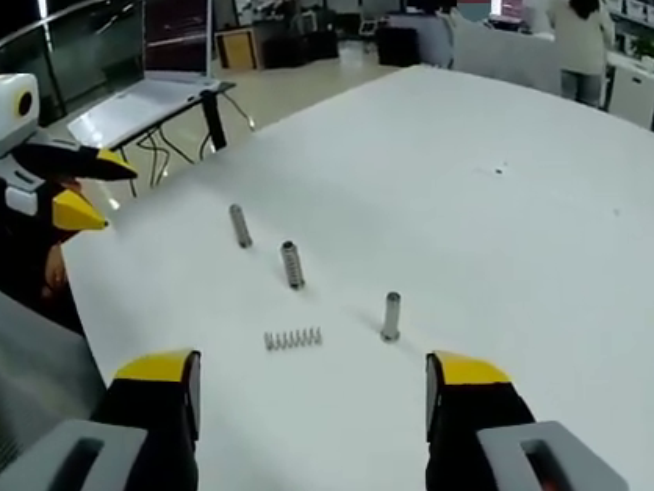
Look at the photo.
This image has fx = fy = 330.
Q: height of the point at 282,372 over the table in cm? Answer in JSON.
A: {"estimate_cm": 0}
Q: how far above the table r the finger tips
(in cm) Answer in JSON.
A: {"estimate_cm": 14}
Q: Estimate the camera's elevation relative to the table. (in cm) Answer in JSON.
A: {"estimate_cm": 26}
